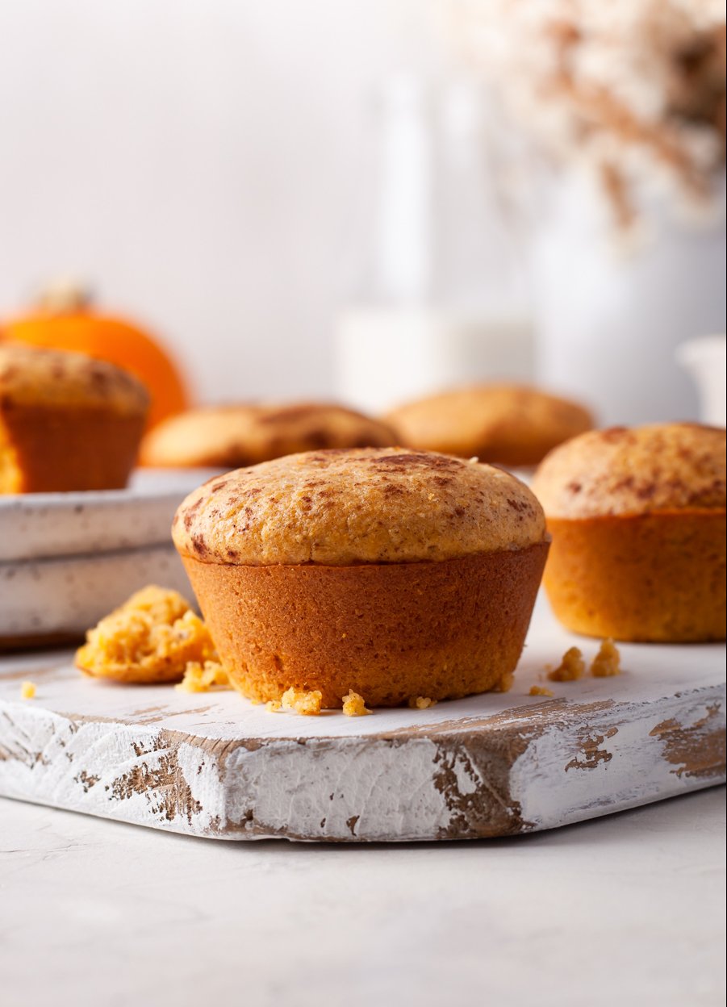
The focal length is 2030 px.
Q: Find the distance between the scattered crumb at (147, 640) and the camera. Report lengths in inches. Just the number.
A: 17.4
Q: From where the camera sits, does the glass milk bottle lie nearer than the muffin at (365, 575)?
A: nope
Q: Estimate depth: the spot at pixel (428, 679). Report lengths in inches. Just the number.
A: 16.2
Q: The spot at pixel (212, 43) or the spot at pixel (388, 675): which one is farther away from the camera?
A: spot at pixel (212, 43)
Q: camera to the spot at pixel (22, 50) distance pls
Report lengths in inches. Just the number.
A: 34.8
Q: Kindly provide the distance between the glass milk bottle at (434, 259) and the muffin at (365, 575). Report lengths in inches. Just the number.
A: 16.4
